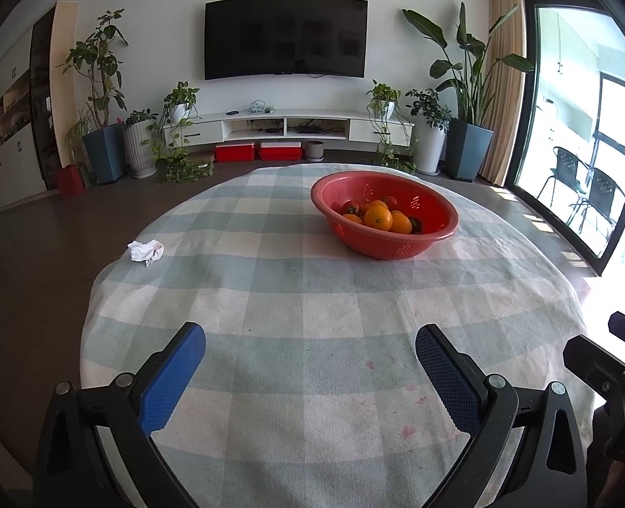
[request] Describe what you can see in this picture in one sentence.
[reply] A red bowl of fruit and a crumpled white tissue sit on a checked tablecloth in a living room with potted plants and a television on the far wall.
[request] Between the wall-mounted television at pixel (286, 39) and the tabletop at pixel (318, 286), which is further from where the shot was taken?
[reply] The wall-mounted television.
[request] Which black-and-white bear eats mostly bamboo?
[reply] The giant panda
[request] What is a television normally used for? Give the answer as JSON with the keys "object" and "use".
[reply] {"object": "television", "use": "watching shows, films and other video"}
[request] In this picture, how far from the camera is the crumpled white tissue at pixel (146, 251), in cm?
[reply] About 26.4 cm.
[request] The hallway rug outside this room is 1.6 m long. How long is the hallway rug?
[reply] The hallway rug is 1.6 m long.
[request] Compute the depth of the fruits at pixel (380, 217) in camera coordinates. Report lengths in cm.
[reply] About 29.3 cm.
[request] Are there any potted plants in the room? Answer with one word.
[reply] Yes
